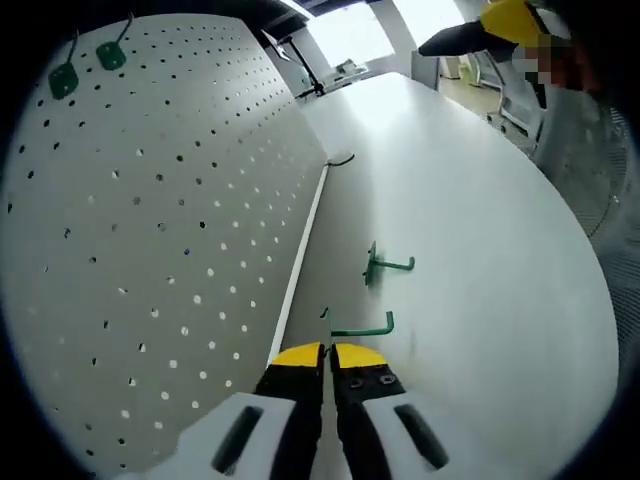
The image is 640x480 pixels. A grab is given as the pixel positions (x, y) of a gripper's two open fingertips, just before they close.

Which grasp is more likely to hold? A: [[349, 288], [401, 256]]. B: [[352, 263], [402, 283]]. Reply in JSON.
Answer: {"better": "B", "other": "slips"}

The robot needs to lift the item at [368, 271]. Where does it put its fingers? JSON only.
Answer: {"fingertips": [[355, 256], [403, 284]]}

